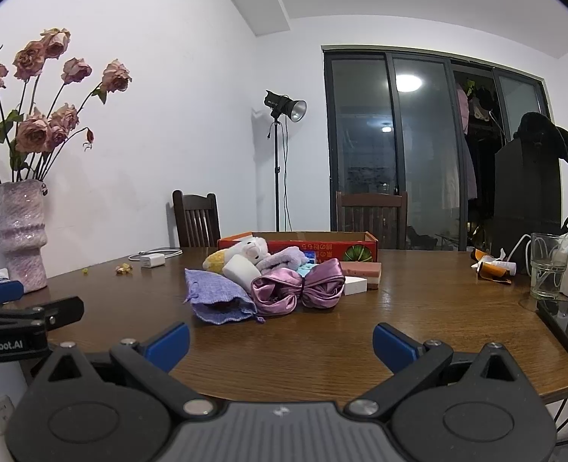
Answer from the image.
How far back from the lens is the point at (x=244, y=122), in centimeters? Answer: Roughly 199cm.
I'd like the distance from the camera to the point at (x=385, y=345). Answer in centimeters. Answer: Roughly 11cm.
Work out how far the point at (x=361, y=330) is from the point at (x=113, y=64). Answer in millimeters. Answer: Roughly 713mm.
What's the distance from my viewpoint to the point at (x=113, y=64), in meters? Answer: Roughly 0.48m.
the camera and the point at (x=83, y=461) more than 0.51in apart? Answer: Yes.
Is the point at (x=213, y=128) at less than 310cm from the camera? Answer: Yes.
